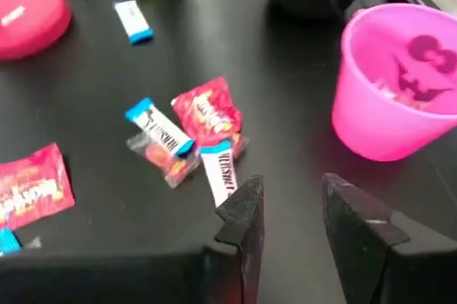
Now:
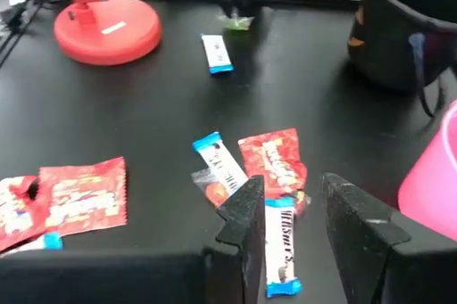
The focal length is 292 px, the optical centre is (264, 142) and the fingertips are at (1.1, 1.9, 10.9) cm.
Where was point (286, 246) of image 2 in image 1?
[227, 184]
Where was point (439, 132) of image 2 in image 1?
[343, 52]
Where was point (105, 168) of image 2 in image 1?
[40, 157]
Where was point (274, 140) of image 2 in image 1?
[205, 92]
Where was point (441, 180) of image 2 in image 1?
[361, 101]
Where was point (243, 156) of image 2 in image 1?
[177, 115]
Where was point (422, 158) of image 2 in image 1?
[340, 83]
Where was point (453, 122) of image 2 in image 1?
[358, 35]
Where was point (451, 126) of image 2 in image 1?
[356, 40]
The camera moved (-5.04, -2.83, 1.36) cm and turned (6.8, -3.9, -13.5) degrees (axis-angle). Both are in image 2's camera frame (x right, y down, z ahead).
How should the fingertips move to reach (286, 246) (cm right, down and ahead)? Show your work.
Match in image 1: (227, 184)
Lens distortion: small
Corrected for the turn = (227, 184) rotated by (-6.8, 3.9, 13.5) degrees = (233, 212)
Disparity in x = 233 - 286 = -53 px
Pixels from centre = 233 - 264 = -31 px
Depth = (focal length · move right - pixels from centre · move ahead) / disparity = (292 · (-5.04) - (-31) · 1.36) / (-53) = (-1471.68 - (-42.16)) / (-53) = -1429.52 / (-53) = 27.0 cm
Right of the camera = (x - centre x) · depth / focal length = (286 - 264) · 27.0 / 292 = 2.0 cm
Down from the camera = (y - centre y) · depth / focal length = (246 - 142) · 27.0 / 292 = 9.6 cm
From the fingertips = (right, down, depth) - fingertips = (2.0, 9.6, 27.0) - (1.1, 1.9, 10.9) = (0.9, 7.7, 16.1) cm
Between the fingers? no
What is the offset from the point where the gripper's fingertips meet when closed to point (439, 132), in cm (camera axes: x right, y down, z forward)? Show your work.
Match in image 1: (343, 52)
Lens distortion: small
Corrected for the turn = (343, 52) rotated by (-6.8, 3.9, 13.5) degrees = (377, 110)
Disparity in x = 377 - 439 = -62 px
Pixels from centre = 377 - 264 = 113 px
Depth = (focal length · move right - pixels from centre · move ahead) / disparity = (292 · (-5.04) - 113 · 1.36) / (-62) = (-1471.68 - 153.68) / (-62) = -1625.36 / (-62) = 26.2 cm
Right of the camera ≈ 15.9 cm
Down from the camera ≈ -0.9 cm
From the fingertips = (right, down, depth) - fingertips = (15.9, -0.9, 26.2) - (1.1, 1.9, 10.9) = (14.8, -2.8, 15.3) cm
Between the fingers? no
